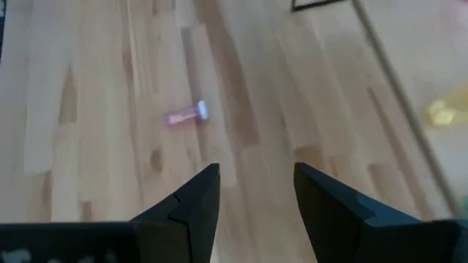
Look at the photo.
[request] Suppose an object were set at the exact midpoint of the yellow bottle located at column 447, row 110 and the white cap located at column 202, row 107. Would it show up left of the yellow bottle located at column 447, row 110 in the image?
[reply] yes
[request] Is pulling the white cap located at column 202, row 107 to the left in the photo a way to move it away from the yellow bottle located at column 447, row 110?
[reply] yes
